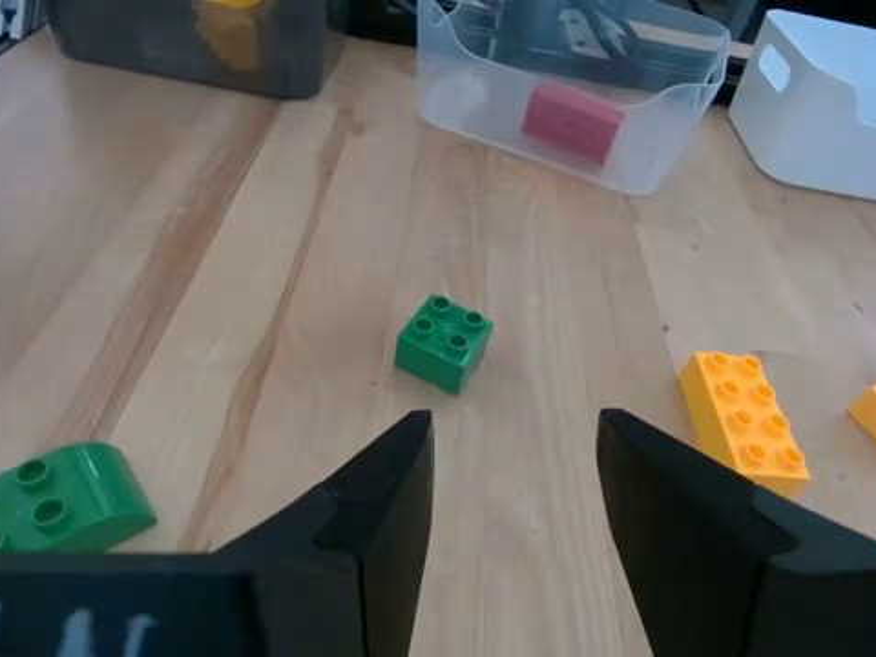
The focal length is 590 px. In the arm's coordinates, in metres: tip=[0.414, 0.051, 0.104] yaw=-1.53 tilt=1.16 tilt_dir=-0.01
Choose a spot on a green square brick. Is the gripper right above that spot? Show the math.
Green square brick: pixel (446, 342)
Going straight down, the gripper lands at: (451, 627)
Gap right in the picture ≈ -0.005 m
Gap up in the picture ≈ 0.097 m
Picture right, in the arm's axes = (cos(yaw), sin(yaw)) = (cos(-1.53), sin(-1.53)) = (0.041, -0.999)
Picture up, in the arm's axes = (-sin(yaw), cos(yaw)) = (0.999, 0.041)
Move = gap right × picture right + gap up × picture up = -0.005 × (0.041, -0.999) + 0.097 × (0.999, 0.041) = (0.097, 0.009) m
Goal = tip + move = (0.414, 0.051) + (0.097, 0.009) = (0.511, 0.060) m
Distance to move = √(0.097² + 0.009²) = 0.097 m
Lined up (within 0.02 m)? 0.097 ≥ 0.02, so no
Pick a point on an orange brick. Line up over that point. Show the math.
Orange brick: pixel (747, 418)
Going straight down, the gripper lands at: (451, 627)
Gap right in the picture ≈ 0.113 m
Gap up in the picture ≈ 0.076 m
Picture right, in the arm's axes = (cos(yaw), sin(yaw)) = (cos(-1.53), sin(-1.53)) = (0.041, -0.999)
Picture up, in the arm's axes = (-sin(yaw), cos(yaw)) = (0.999, 0.041)
Move = gap right × picture right + gap up × picture up = 0.113 × (0.041, -0.999) + 0.076 × (0.999, 0.041) = (0.081, -0.110) m
Goal = tip + move = (0.414, 0.051) + (0.081, -0.110) = (0.495, -0.059) m
Distance to move = √(0.081² + (-0.110)²) = 0.137 m
Lined up before the move (within 0.02 m)? 0.137 ≥ 0.02, so no
